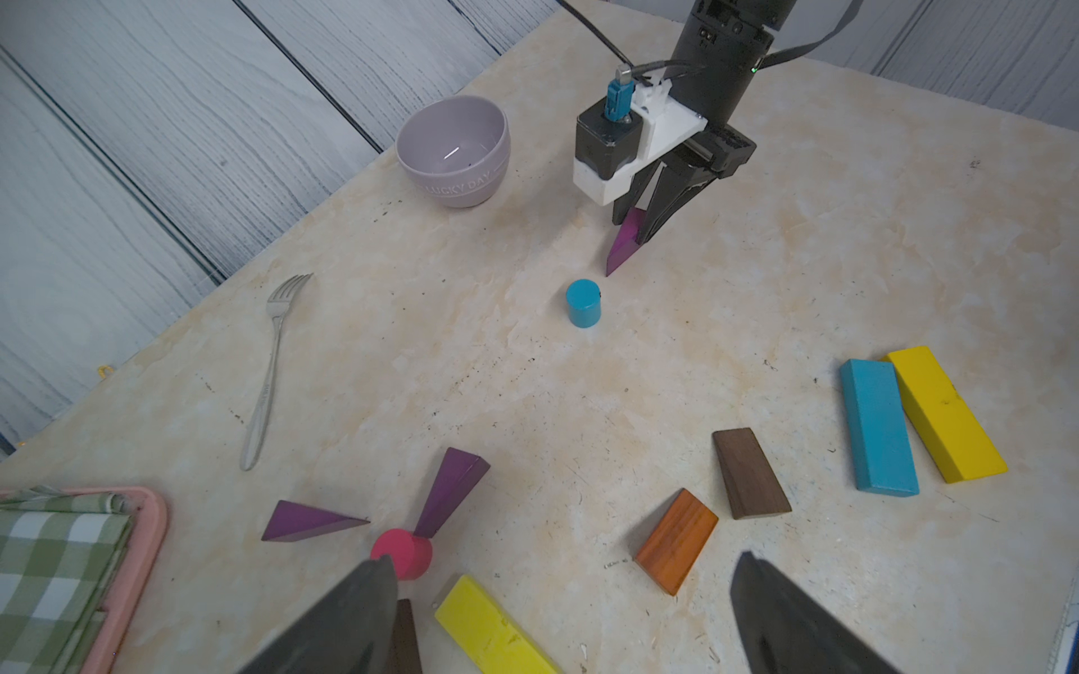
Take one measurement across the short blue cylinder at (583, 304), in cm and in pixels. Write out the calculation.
Real size ≈ 3.8 cm
Endpoints: (581, 279), (586, 327)
Size in pixels = √((586 − 581)² + (327 − 279)²) = 48 px
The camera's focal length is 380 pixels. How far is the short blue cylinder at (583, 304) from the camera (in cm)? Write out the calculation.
Depth = focal length × real size / size in pixels = 380 × 3.8 / 48 = 30.1 cm
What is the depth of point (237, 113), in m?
0.38
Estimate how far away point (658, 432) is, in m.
0.28
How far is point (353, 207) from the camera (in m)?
0.43
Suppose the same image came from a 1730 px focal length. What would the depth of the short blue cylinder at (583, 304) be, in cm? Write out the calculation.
Depth = focal length × real size / size in pixels = 1730 × 3.8 / 48 = 137.0 cm
